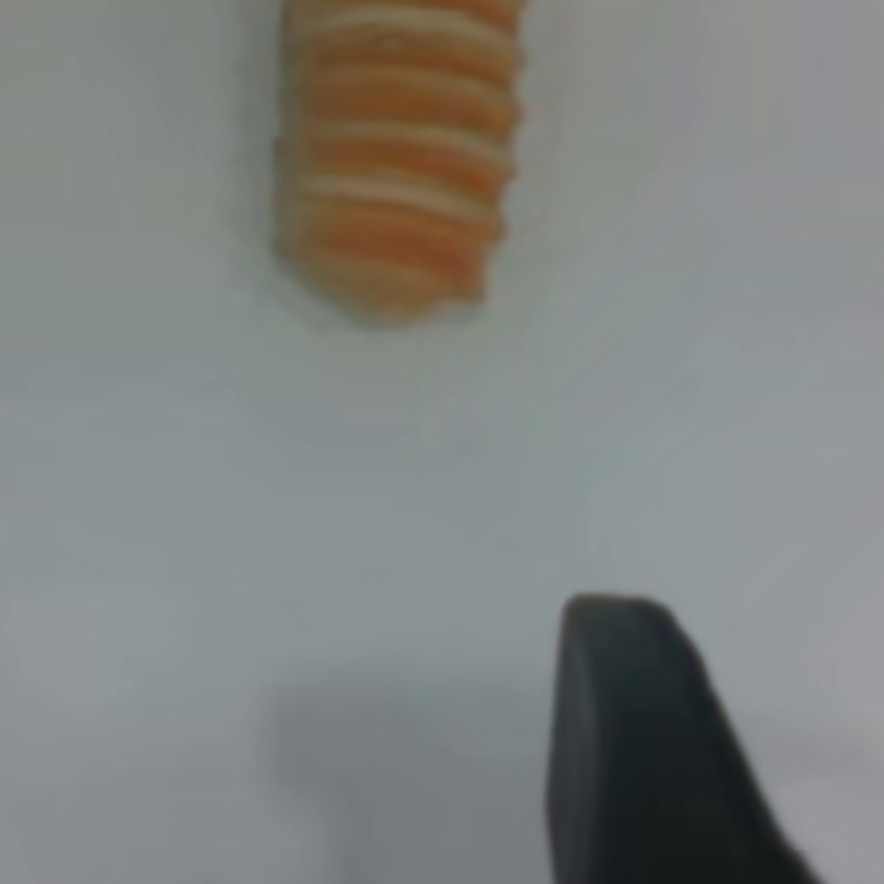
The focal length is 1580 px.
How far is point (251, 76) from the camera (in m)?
0.433
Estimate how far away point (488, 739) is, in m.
0.395
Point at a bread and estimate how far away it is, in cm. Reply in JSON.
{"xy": [402, 48], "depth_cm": 39.2}
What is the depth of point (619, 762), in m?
0.100
